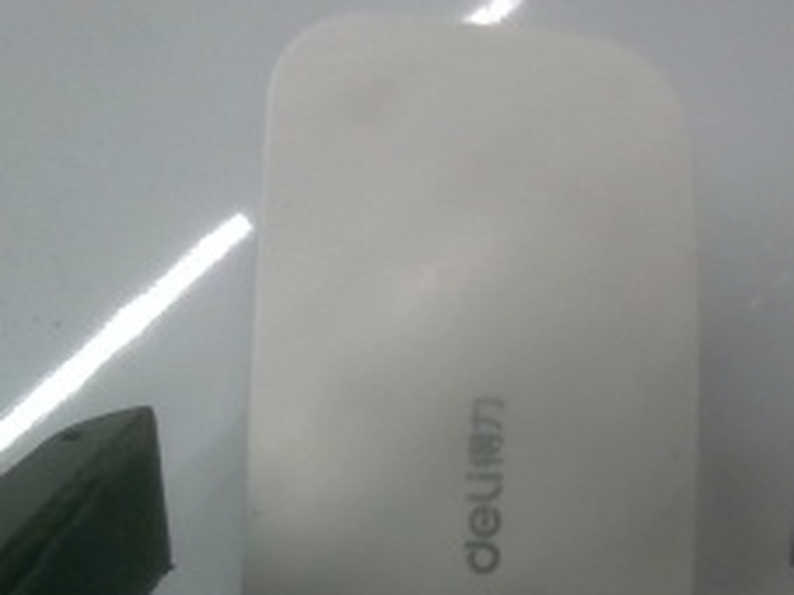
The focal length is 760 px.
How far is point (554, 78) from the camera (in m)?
0.101
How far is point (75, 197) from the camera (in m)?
0.121
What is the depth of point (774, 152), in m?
0.134
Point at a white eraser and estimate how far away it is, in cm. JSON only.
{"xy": [473, 369], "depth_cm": 9.5}
